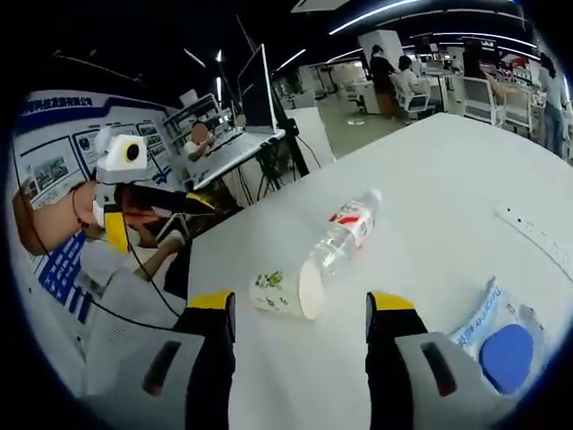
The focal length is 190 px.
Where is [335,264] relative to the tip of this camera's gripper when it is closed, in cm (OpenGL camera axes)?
(3.9, -1.8, -10.9)

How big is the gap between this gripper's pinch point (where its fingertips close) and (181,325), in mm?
92

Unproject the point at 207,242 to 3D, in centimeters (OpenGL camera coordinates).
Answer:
(-23.1, -8.7, -44.4)

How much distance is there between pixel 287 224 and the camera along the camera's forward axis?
15.34 inches

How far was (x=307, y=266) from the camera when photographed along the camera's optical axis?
21.3 cm

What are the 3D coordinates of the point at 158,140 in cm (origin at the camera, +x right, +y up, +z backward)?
(-283.3, 139.8, -290.9)

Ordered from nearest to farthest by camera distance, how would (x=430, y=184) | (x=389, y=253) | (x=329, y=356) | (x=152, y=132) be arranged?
(x=329, y=356)
(x=389, y=253)
(x=430, y=184)
(x=152, y=132)

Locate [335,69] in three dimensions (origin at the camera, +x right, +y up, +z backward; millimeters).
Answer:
(1018, 3668, -3922)

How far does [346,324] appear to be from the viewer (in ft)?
0.625

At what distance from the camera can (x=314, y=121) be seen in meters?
1.817

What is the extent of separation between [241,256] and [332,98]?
17.039ft

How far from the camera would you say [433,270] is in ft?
0.638

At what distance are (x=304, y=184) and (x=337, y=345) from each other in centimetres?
39.3

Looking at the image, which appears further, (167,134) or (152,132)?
(167,134)

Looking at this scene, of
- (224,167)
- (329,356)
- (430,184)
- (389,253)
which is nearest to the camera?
(329,356)

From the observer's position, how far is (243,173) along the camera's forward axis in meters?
1.725

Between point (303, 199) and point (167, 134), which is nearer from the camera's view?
point (303, 199)

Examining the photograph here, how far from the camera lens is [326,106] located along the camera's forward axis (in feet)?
14.803

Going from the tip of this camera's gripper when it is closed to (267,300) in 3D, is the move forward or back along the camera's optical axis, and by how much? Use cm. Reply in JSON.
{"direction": "forward", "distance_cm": 8.1}

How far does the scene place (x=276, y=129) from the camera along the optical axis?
430mm

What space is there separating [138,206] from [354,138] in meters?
2.995

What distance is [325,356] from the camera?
6.54 inches

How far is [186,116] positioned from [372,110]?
4.377 metres

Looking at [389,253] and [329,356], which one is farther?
[389,253]

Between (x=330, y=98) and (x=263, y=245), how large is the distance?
16.959 ft

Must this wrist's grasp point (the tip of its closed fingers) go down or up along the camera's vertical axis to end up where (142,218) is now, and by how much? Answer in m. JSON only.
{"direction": "up", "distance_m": 0.041}

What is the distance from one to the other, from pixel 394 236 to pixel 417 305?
12.0cm
